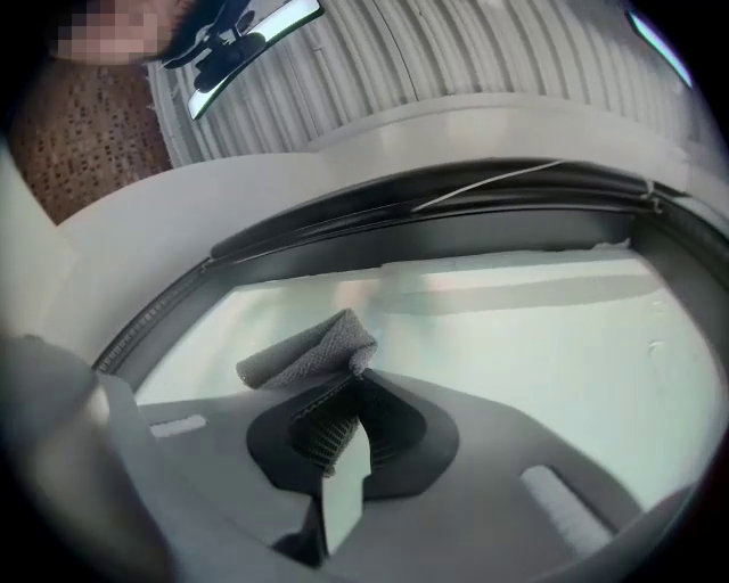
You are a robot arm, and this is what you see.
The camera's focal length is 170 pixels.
Operator: Where along the depth axis is the surface at (476, 189), counting from the camera?
Robot: approximately 14.8 centimetres
Operator: Based on this photo, what's the distance between the surface at (263, 346) and the surface at (259, 233)?
Robot: approximately 19.1 centimetres
Operator: What is the depth separation between the surface at (441, 323) and the surface at (259, 233), the farther of the two?
Robot: approximately 11.9 centimetres
Operator: Please report the distance between the lens and the surface at (379, 210).
Robot: approximately 19.3 centimetres
Operator: Along the viewing direction, how far away is the surface at (263, 346)?
Robot: approximately 18.2 centimetres
Operator: The surface at (378, 146) vs the surface at (442, 232), which is nearer the lens?
Robot: the surface at (442, 232)
Operator: What distance is there between the surface at (378, 146) and the surface at (476, 189)?
Robot: approximately 97.6 centimetres
